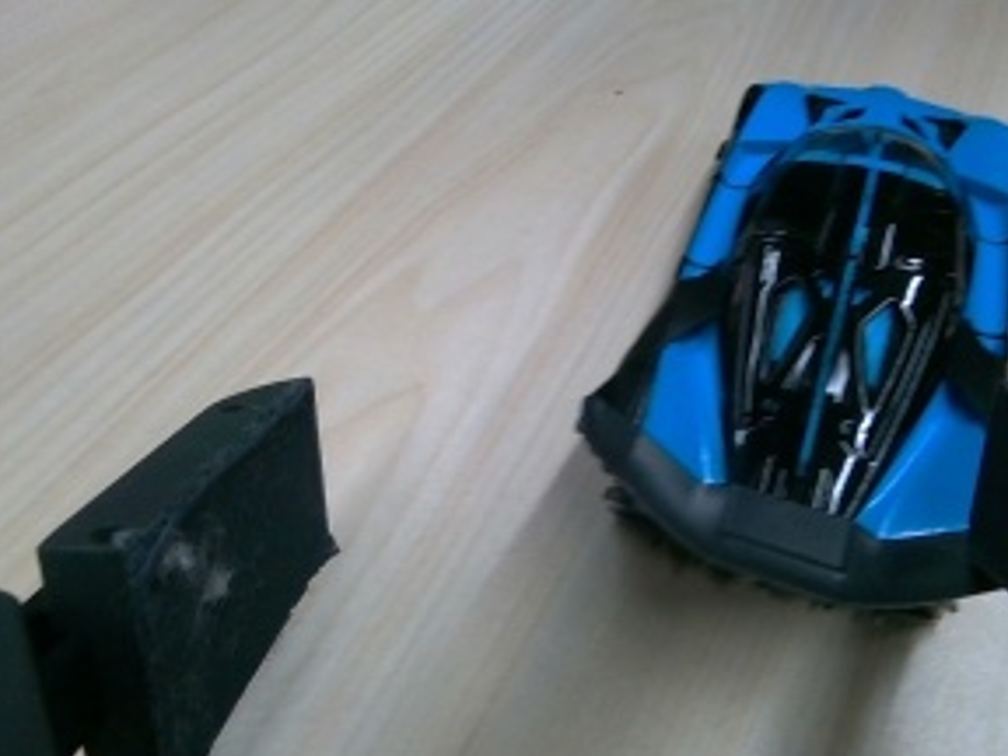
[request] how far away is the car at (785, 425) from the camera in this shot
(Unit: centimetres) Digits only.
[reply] 11.8
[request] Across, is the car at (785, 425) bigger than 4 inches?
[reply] no
